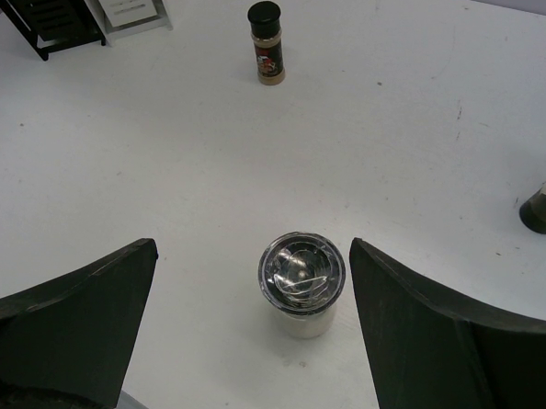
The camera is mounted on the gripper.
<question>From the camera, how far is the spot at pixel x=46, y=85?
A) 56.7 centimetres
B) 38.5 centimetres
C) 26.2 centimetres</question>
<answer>A</answer>
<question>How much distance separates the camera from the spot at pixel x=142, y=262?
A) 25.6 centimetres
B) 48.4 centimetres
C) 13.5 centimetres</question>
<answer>C</answer>
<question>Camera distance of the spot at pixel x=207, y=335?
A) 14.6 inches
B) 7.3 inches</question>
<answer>A</answer>
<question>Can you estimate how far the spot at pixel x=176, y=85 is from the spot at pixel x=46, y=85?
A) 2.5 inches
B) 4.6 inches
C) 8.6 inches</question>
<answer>C</answer>
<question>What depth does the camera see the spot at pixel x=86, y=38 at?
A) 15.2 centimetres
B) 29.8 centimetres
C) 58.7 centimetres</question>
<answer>C</answer>
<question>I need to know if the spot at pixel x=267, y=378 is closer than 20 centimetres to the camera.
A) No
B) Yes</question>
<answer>A</answer>
